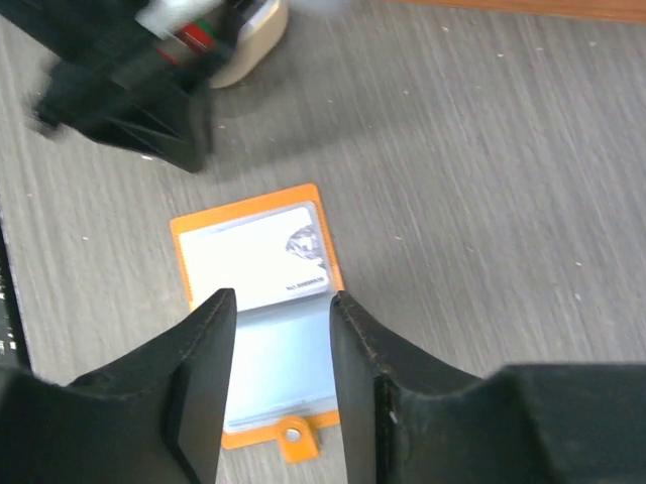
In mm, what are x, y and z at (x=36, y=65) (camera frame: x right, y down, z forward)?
(-212, -132, 306)

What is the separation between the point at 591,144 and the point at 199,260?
277 millimetres

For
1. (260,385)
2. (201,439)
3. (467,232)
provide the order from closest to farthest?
1. (201,439)
2. (260,385)
3. (467,232)

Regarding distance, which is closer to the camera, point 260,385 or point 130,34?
point 130,34

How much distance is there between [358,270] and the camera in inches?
11.70

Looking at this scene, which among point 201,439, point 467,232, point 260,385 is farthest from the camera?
point 467,232

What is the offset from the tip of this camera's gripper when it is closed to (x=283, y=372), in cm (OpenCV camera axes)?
(-1.1, 6.4, 13.1)

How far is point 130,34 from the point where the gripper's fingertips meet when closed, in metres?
0.108

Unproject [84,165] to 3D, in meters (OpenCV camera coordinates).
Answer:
(-0.171, -0.055, 0.300)

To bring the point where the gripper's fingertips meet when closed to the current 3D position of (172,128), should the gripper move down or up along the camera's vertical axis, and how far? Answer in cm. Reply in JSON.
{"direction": "up", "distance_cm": 7.9}

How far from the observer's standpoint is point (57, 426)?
0.134 ft

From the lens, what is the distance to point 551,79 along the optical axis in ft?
1.028

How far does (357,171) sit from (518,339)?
15.3cm

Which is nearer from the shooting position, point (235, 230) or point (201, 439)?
point (201, 439)

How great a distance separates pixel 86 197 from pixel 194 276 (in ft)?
0.324

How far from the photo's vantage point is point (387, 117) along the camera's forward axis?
1.011ft

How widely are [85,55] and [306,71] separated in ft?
0.584

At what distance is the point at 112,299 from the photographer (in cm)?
29.1

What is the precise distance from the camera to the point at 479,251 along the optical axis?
300mm

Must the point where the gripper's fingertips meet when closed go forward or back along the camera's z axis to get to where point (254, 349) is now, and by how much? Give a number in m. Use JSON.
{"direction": "forward", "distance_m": 0.132}

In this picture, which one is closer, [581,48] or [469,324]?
[469,324]

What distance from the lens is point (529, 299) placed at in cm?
29.8

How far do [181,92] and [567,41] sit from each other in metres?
0.273

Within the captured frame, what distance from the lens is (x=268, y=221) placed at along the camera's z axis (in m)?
0.290

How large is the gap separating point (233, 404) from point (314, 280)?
0.313 feet

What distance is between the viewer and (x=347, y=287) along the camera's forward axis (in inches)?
11.65

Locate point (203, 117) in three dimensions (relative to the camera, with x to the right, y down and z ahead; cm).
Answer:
(-6.3, -6.6, 22.6)
